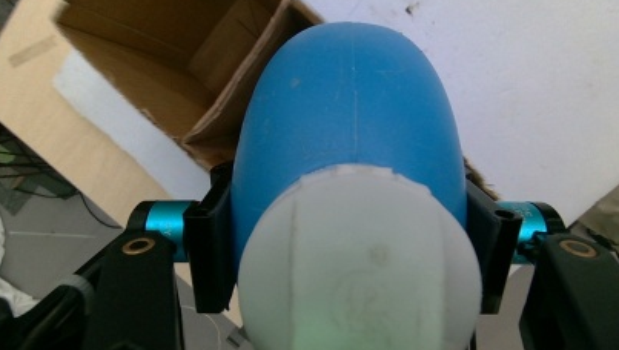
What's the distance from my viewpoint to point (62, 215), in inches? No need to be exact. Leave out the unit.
45
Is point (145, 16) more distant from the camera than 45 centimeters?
nope
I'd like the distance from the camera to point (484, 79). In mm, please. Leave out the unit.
311
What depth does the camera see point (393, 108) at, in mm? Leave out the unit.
81
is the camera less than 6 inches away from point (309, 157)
yep
